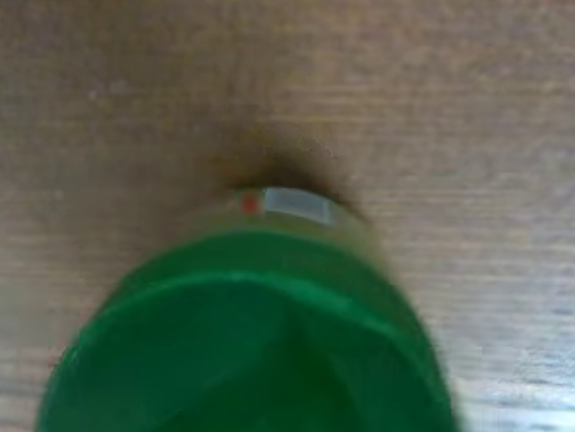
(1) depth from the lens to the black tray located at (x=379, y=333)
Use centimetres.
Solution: Not in view
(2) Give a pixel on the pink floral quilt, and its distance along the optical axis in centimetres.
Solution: Not in frame
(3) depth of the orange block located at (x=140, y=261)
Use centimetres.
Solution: Not in the image
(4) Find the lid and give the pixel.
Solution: (x=242, y=425)
